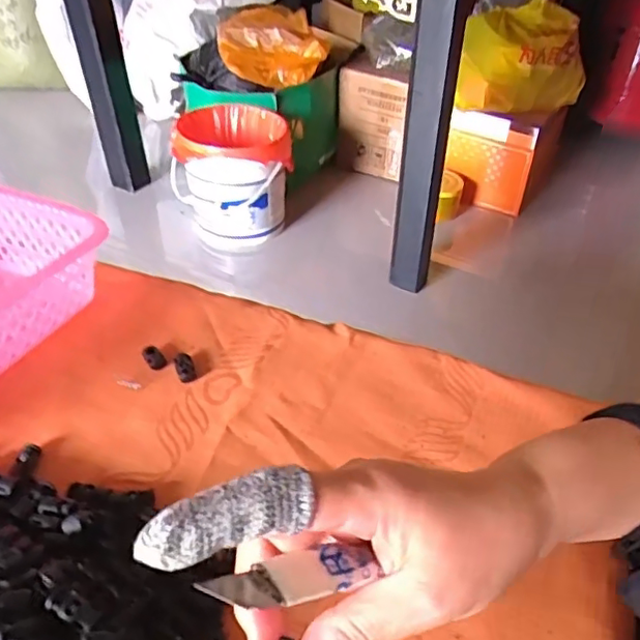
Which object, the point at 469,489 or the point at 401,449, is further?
the point at 401,449

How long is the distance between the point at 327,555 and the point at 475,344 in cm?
182.6

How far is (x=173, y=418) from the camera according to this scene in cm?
46.4

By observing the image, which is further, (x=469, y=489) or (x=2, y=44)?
(x=2, y=44)

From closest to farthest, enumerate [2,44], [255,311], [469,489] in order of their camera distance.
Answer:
[469,489]
[255,311]
[2,44]

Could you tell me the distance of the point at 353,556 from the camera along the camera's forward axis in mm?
219

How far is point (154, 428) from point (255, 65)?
131.4 cm

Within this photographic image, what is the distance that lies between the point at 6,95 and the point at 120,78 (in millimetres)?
921

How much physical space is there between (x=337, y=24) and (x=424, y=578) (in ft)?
6.898

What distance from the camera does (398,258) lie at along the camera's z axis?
1.377 metres

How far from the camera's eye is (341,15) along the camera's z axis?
198.6cm

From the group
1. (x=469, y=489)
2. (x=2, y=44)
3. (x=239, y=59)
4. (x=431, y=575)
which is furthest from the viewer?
(x=2, y=44)

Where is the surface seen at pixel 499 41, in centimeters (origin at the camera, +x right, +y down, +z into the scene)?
(47.2, -72.4, 153.2)

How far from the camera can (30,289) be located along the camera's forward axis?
485mm

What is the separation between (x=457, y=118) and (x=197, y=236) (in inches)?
31.48

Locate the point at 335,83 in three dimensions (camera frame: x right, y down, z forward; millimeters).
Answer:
(50, -678, 1739)

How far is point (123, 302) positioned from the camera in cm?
57.2

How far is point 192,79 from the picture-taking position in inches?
63.20

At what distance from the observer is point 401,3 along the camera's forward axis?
3.553 ft

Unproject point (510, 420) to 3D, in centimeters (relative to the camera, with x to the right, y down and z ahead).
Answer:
(15.3, 8.1, 45.4)

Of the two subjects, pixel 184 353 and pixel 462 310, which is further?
pixel 462 310

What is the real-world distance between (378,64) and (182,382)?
1.515 metres

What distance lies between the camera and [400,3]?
3.548 ft
